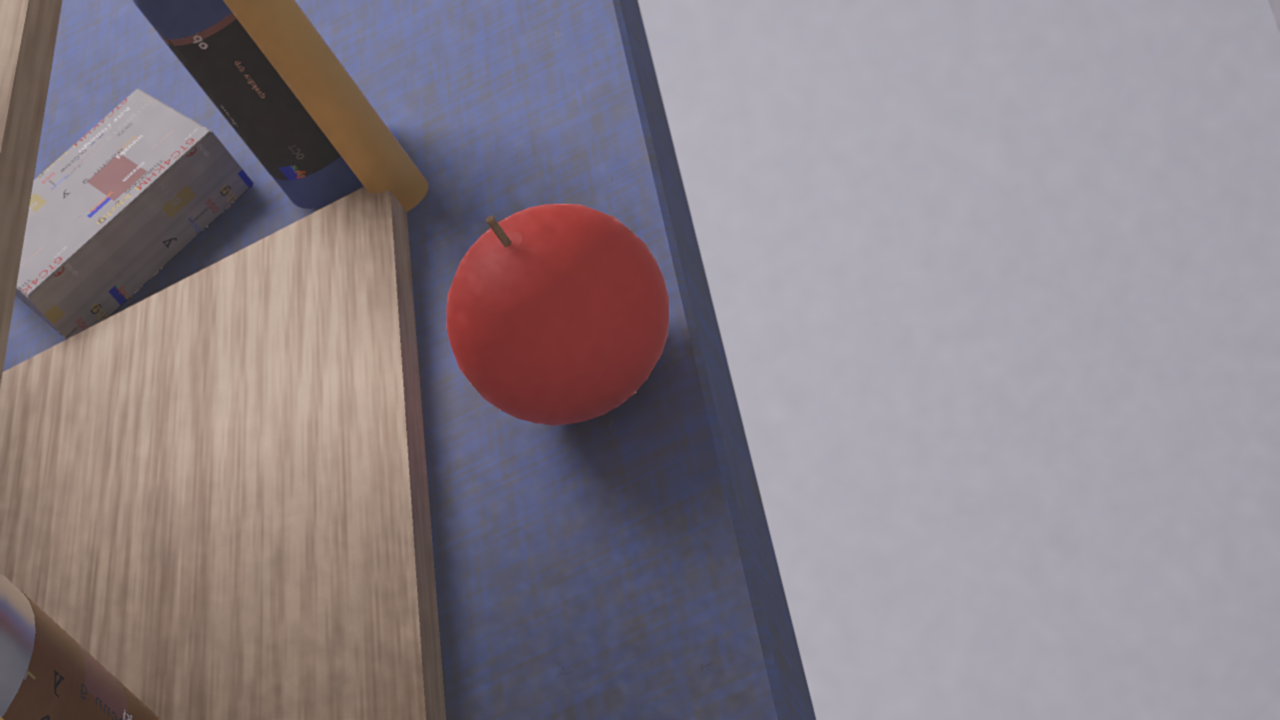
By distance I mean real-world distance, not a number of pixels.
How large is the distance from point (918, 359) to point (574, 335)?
1.37 meters

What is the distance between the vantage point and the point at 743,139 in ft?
7.46

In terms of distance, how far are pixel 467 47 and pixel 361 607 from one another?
28.0 cm

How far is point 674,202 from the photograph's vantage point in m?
0.68

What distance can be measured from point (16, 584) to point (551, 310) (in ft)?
0.72

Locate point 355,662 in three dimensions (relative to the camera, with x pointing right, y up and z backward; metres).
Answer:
(-0.078, -0.082, -0.571)

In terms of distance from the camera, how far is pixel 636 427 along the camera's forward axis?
600 mm

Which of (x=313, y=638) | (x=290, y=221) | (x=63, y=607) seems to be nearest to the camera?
(x=313, y=638)

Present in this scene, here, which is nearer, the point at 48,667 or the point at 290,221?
the point at 48,667

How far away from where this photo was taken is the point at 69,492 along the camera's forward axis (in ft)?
2.27

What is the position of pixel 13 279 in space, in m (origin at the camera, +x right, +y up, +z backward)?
(-0.132, 0.017, -0.440)

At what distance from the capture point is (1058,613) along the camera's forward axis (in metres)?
1.65

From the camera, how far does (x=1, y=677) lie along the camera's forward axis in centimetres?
47.6

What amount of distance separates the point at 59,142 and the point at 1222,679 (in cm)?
98.7

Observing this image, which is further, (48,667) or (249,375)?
(249,375)

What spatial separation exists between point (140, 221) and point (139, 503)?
14.6 cm

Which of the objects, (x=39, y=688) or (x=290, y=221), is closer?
(x=39, y=688)

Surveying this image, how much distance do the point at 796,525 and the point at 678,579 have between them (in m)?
1.30

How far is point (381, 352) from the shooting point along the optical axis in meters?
0.66

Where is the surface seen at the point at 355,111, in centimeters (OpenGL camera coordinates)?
(-9.6, 8.4, -70.9)

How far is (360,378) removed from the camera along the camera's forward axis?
2.164 feet

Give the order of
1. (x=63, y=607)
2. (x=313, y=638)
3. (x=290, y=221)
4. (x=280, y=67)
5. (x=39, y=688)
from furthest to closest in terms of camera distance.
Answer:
(x=290, y=221)
(x=280, y=67)
(x=63, y=607)
(x=313, y=638)
(x=39, y=688)

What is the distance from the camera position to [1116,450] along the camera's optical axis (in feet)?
5.69
